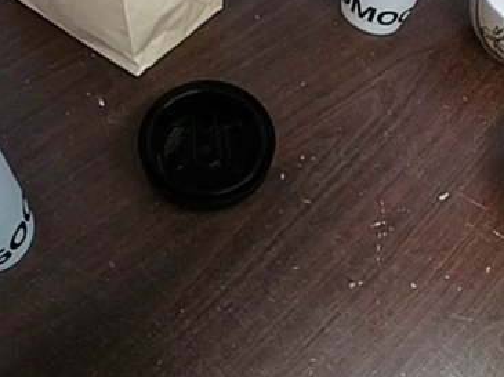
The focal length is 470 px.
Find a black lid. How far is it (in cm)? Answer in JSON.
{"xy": [206, 133], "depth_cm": 31.9}
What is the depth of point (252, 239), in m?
0.31
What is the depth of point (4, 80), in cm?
35.9
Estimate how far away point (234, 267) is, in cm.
29.9
